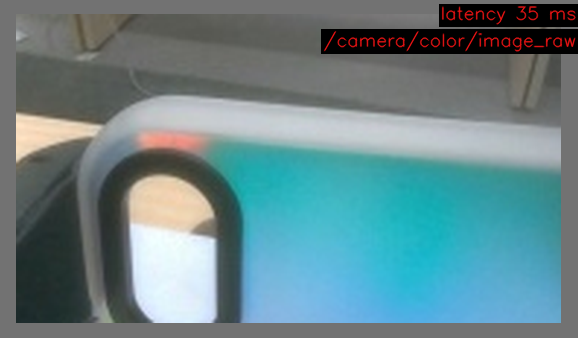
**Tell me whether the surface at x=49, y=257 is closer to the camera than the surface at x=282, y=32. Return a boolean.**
true

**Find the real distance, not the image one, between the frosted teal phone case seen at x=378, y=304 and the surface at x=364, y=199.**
15 millimetres

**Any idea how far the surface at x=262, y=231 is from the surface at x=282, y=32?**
1867 millimetres

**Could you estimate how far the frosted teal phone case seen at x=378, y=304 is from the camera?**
81 millimetres

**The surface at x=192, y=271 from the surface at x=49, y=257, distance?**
214 millimetres

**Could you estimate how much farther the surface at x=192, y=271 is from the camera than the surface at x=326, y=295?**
211 millimetres

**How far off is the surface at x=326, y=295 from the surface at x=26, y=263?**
37 millimetres

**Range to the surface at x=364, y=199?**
75 millimetres

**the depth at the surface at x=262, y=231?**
78 millimetres

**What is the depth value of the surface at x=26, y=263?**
76 millimetres

